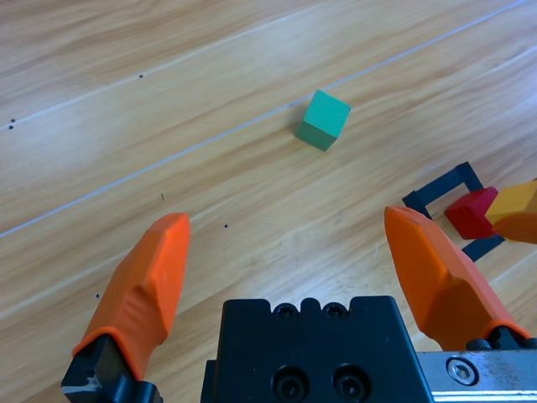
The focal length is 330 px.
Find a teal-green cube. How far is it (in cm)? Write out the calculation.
Location: (323, 120)
Edge pixels: (311, 145), (335, 97)
Size in pixels = √((335 − 311)² + (145 − 97)²) = 54 px
Actual size ≈ 5.5 cm
Depth = focal length × actual size / size in pixels = 330 × 5.5 / 54 = 33.6 cm
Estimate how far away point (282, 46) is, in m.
0.386
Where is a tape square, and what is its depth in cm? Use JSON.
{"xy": [436, 196], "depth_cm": 38.0}
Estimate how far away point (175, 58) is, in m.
0.363
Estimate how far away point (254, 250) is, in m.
0.337
